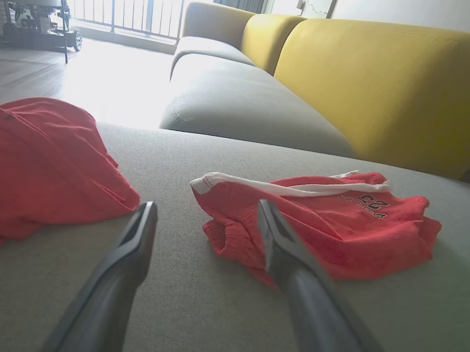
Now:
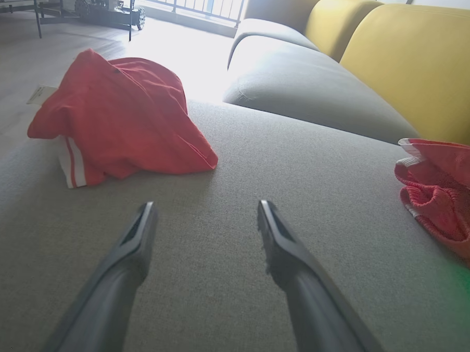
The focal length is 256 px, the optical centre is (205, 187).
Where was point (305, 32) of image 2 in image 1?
[241, 47]
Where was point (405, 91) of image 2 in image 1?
[331, 99]
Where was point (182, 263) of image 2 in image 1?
hidden
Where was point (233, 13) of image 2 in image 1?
[172, 31]
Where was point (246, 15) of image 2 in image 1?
[184, 33]
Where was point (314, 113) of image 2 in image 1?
[249, 129]
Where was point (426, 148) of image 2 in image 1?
moved
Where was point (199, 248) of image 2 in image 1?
hidden
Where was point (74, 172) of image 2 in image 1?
out of view
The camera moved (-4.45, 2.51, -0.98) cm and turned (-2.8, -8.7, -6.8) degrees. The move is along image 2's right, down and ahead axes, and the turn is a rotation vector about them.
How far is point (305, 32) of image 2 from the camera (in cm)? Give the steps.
Match in image 1: (241, 47)
Lens distortion: small
With the camera's turn undone = (241, 47) rotated by (2.8, 8.7, 6.8) degrees = (302, 32)
Disparity in x = 302 − 305 = -3 px, too small to triangulate
Depth ≈ 232.9 cm
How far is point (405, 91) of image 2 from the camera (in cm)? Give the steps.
Match in image 1: (331, 99)
Lens distortion: too large to triangulate
Depth ≈ 85.3 cm
